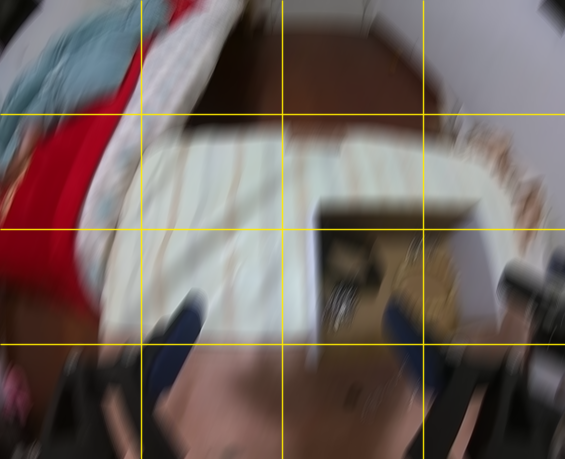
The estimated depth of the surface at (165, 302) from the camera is 226 millimetres.
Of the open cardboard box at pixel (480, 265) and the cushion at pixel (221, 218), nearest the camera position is the open cardboard box.
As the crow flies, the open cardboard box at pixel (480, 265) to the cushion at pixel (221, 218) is 282 millimetres.
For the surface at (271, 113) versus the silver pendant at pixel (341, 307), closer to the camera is the silver pendant at pixel (341, 307).
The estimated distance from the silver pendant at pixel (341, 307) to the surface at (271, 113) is 958 millimetres.
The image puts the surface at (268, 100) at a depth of 998 millimetres.
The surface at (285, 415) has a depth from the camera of 179 millimetres.
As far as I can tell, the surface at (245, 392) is 190 millimetres from the camera.
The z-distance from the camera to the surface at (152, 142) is 333 millimetres.
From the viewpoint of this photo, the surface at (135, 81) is 362 millimetres away.
